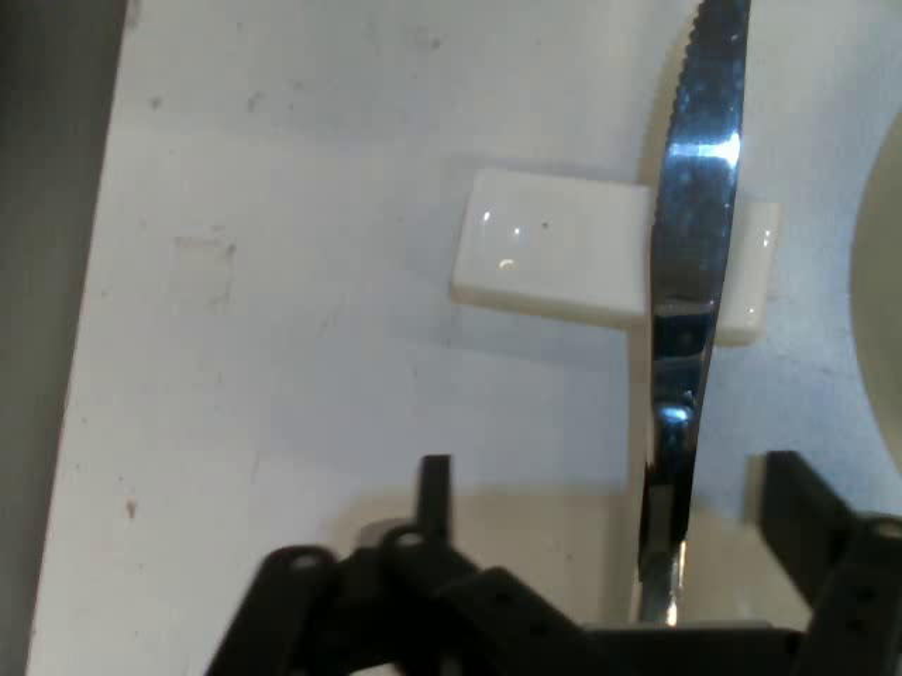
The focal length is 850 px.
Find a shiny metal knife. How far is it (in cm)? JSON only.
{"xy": [699, 172], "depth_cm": 19.5}
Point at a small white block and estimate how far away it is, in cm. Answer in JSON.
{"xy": [553, 247], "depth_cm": 20.2}
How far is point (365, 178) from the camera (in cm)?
23.1
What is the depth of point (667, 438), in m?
0.20
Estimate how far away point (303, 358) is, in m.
0.23
